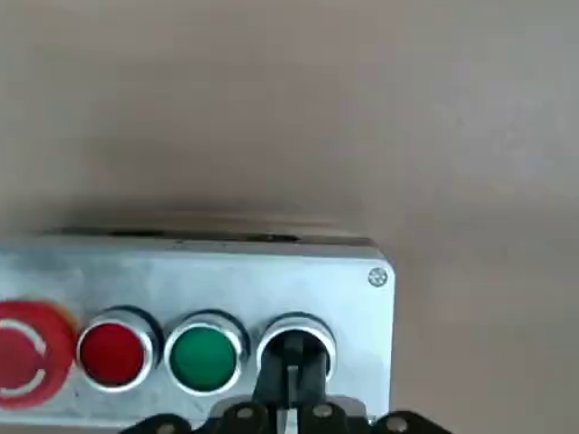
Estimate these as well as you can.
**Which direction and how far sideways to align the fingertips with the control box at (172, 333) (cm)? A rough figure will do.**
left by 4 cm

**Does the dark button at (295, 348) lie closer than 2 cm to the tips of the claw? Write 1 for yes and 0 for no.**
1

